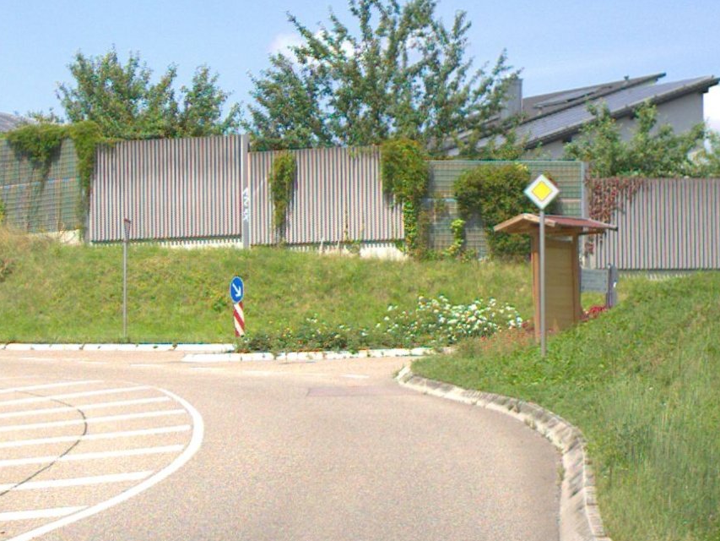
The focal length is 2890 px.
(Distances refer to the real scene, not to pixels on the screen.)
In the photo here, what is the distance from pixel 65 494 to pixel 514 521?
13.5 ft

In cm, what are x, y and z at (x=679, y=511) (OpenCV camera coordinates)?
(193, 145, 1756)

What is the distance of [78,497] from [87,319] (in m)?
56.3

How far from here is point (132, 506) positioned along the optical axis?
2195 centimetres

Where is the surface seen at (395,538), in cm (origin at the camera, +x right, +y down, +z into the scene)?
(24, 178, 1929)

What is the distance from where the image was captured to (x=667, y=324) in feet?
136

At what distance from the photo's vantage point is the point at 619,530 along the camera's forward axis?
60.0 ft

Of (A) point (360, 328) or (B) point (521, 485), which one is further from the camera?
(A) point (360, 328)

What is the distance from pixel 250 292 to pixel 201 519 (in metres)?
59.1

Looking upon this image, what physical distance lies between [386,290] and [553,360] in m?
35.1

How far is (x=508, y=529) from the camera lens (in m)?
20.4

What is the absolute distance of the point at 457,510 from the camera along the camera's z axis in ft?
72.1

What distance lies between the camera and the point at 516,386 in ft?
137

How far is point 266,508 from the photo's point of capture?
72.1 ft

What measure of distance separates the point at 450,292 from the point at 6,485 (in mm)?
55706

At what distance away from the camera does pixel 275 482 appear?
25277 mm

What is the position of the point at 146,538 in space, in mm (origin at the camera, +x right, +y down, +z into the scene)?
(-1405, 1753, 18988)

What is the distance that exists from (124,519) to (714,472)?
17.8 ft

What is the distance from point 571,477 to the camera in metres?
25.9
